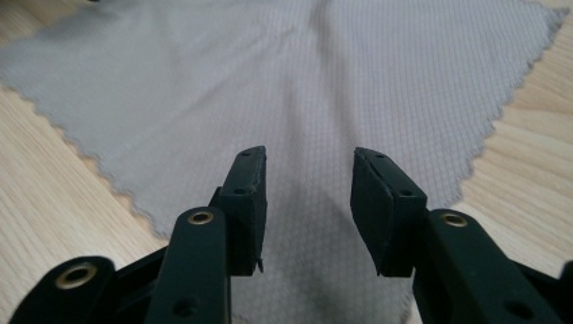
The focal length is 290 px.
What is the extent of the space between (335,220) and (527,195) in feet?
0.26

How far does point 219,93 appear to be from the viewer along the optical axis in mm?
149

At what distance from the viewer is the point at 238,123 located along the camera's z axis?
0.457 feet

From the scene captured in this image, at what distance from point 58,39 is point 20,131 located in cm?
6.9

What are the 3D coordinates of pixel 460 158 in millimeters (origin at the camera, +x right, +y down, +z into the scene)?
(77, -1, 129)

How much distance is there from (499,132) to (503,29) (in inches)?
3.27

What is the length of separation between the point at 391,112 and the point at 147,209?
117 mm

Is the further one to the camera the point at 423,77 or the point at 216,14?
the point at 216,14

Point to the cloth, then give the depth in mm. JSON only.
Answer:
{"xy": [270, 81], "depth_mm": 153}

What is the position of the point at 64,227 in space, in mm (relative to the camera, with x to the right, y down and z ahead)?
(-88, 26, 115)

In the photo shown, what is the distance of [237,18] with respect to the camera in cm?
18.3

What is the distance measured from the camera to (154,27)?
180mm

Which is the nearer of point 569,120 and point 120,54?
point 569,120

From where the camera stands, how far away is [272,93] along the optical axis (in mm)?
148

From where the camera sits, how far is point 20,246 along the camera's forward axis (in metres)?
0.11

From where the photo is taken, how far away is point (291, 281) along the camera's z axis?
104 millimetres

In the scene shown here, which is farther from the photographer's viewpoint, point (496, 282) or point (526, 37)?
point (526, 37)

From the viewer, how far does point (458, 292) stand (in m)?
0.05
